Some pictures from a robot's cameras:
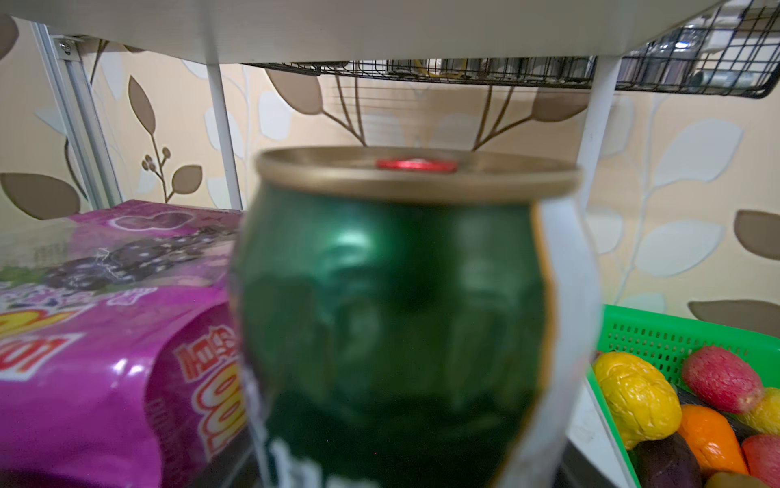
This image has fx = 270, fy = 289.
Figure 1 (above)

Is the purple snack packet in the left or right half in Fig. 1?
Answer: left
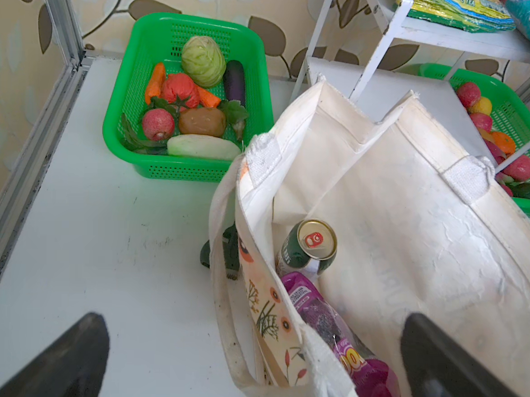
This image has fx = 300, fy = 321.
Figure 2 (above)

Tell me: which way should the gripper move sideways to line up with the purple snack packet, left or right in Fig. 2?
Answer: right
